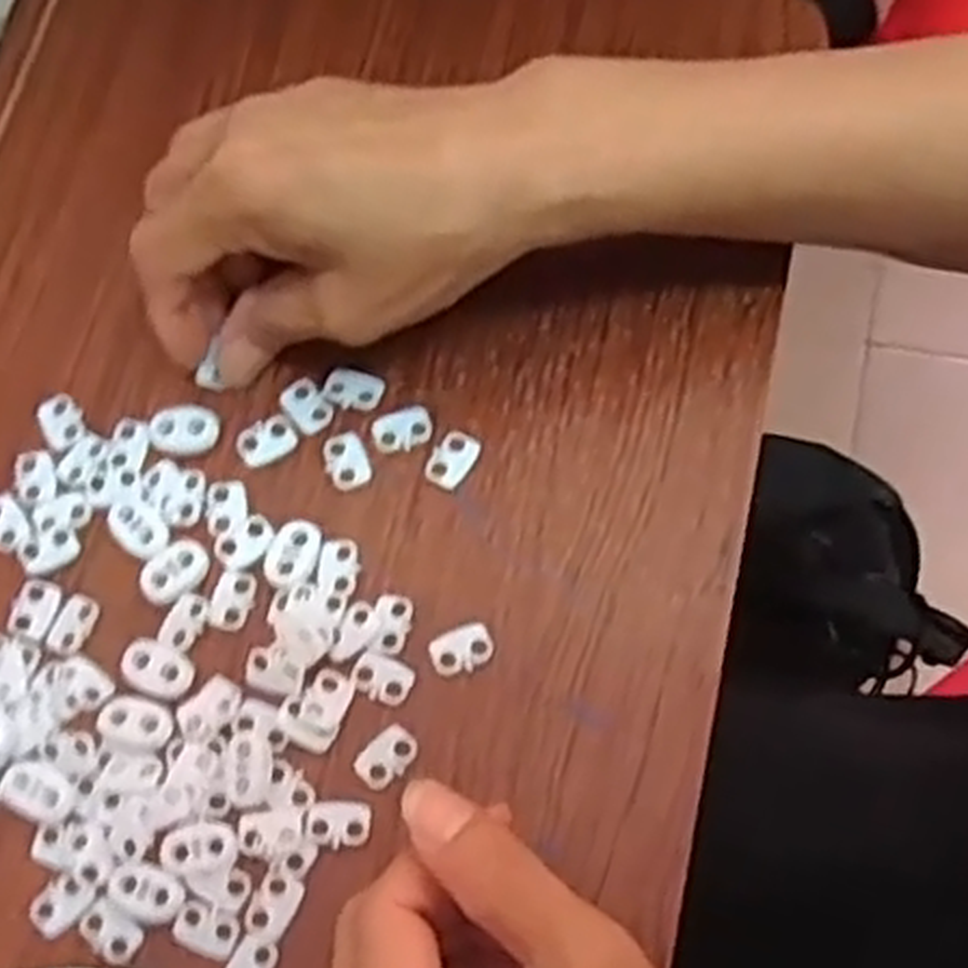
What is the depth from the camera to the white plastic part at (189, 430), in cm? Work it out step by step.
Opposite edges: (148, 430), (220, 430)
Physical size across the view ≈ 2.3 cm
Apparent size = 220 - 148 = 72 px
Focal length ≈ 1200 px
Distance = focal length × physical size / apparent size = 1200 × 2.3 / 72 = 38.3 cm
